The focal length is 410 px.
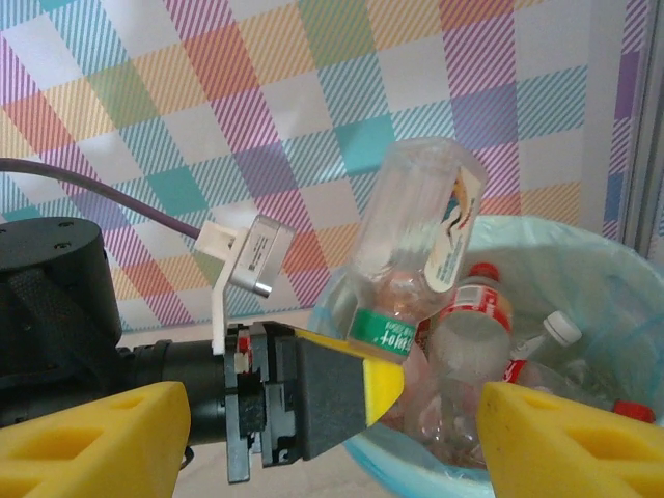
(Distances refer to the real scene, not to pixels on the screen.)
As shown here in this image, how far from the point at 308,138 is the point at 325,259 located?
0.241m

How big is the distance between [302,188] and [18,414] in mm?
548

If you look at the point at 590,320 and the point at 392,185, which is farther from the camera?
the point at 590,320

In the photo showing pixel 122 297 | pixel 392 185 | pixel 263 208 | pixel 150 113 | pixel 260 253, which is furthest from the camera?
pixel 122 297

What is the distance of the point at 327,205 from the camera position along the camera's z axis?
709 mm

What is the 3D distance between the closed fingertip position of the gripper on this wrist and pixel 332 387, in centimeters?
11.1

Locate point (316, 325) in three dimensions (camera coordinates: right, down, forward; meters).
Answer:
(-0.009, 0.065, 0.353)

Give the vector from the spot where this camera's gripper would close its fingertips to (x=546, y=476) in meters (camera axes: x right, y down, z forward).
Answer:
(0.034, 0.002, -0.027)

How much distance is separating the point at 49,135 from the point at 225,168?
308mm

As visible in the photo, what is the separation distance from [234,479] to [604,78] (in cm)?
64.1

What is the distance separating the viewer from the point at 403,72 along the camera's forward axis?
565 millimetres

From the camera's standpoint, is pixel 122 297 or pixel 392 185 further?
pixel 122 297

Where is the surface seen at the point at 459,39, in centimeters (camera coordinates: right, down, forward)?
(17.4, -27.8, 53.3)

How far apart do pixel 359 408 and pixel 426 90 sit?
1.633ft

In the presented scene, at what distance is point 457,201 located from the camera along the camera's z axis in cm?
24.6

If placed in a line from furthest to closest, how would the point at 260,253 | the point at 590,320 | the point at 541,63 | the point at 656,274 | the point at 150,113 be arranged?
the point at 150,113 → the point at 541,63 → the point at 590,320 → the point at 656,274 → the point at 260,253

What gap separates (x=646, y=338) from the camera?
0.303 metres

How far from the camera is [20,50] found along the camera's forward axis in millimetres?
608

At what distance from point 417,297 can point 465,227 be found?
0.169ft

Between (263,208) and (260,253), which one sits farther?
(263,208)

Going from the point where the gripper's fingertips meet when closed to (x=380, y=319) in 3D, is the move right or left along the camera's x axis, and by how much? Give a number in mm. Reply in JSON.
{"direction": "right", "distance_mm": 29}

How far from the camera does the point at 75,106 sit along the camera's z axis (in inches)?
25.65

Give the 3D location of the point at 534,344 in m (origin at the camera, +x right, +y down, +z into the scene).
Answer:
(0.202, 0.092, 0.393)

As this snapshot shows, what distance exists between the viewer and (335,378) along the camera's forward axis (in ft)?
0.656

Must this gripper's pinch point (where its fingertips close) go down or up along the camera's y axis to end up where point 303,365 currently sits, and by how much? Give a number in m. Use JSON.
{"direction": "down", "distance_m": 0.020}

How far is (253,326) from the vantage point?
0.817ft

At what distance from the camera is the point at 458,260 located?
24.6 centimetres
